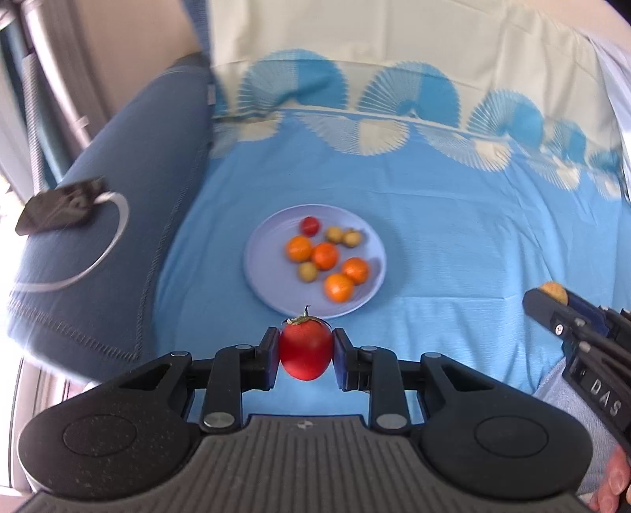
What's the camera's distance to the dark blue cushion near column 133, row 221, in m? About 0.330 meters.
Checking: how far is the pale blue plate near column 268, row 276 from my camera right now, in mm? Looks like 397 millimeters.
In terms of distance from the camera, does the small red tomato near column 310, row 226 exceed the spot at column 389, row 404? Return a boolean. true
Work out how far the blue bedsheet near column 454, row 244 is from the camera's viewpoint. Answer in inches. I'd estimate 17.3 inches.
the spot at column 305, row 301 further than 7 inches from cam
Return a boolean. true
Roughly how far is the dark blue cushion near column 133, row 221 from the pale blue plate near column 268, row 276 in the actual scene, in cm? Around 19.8 centimeters.
